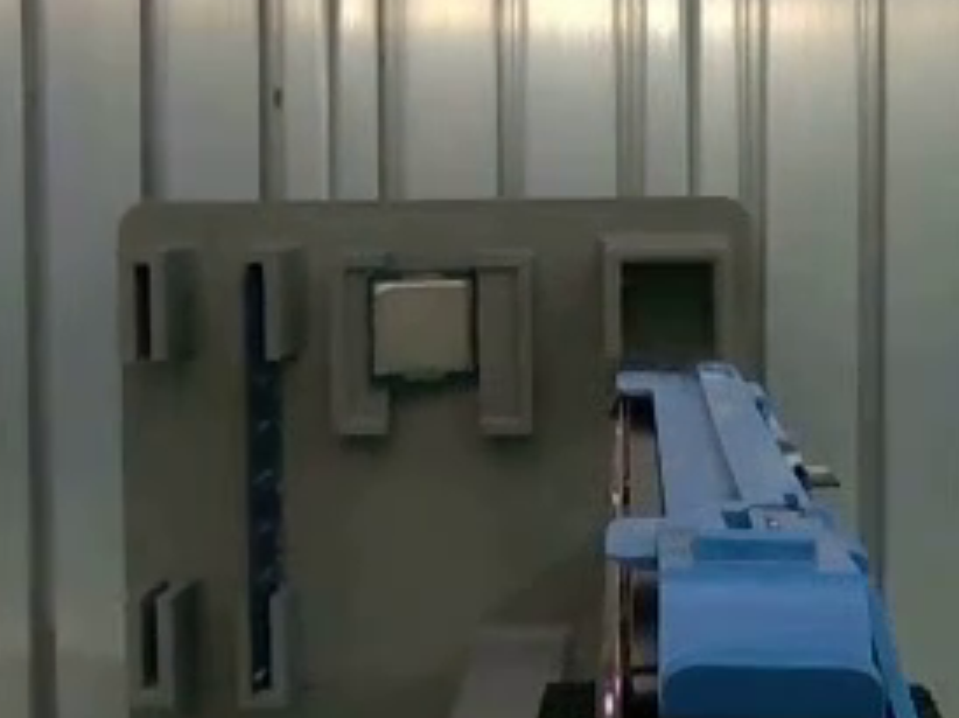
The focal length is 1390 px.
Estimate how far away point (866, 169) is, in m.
0.468
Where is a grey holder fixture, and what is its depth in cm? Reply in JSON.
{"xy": [278, 565], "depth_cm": 45.3}
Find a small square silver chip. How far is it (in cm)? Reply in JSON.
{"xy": [425, 327], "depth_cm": 44.8}
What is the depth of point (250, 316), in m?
0.435
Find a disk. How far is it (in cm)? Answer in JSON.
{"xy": [740, 565], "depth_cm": 13.0}
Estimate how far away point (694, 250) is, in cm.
42.6
